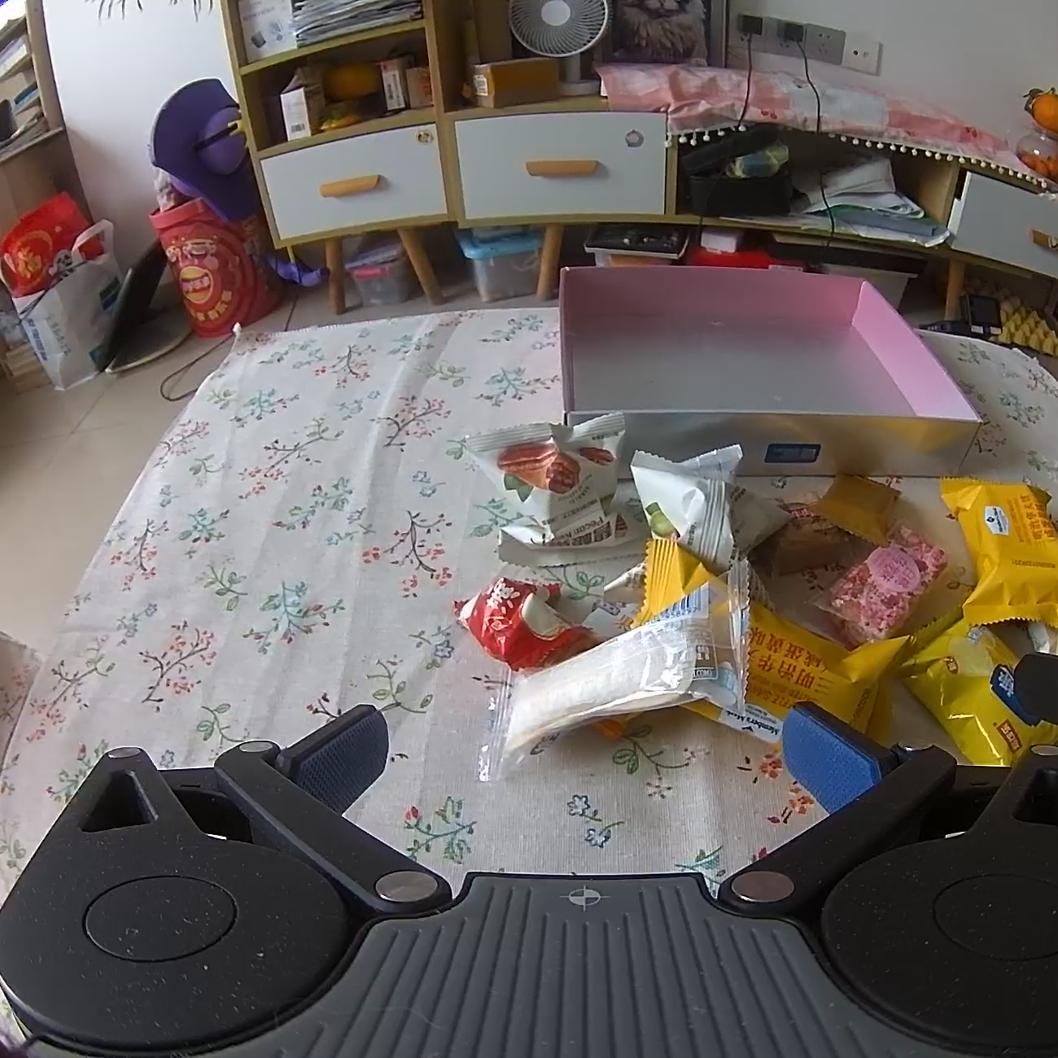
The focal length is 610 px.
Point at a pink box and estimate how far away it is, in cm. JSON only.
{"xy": [805, 369], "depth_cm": 40.6}
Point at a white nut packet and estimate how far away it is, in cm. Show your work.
Pixel: (561, 472)
Endpoints: (543, 423), (558, 534)
Size in the image = √((558 - 543)² + (534 - 423)²) = 112 px
True size ≈ 5.3 cm
Depth = focal length · true size / size in the image = 610 · 5.3 / 112 = 28.9 cm
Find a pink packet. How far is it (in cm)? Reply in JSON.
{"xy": [881, 589], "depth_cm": 25.3}
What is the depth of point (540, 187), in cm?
92.0
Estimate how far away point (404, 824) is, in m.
0.220
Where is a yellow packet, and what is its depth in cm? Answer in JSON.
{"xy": [1026, 578], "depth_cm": 23.4}
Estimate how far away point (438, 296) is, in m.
1.137
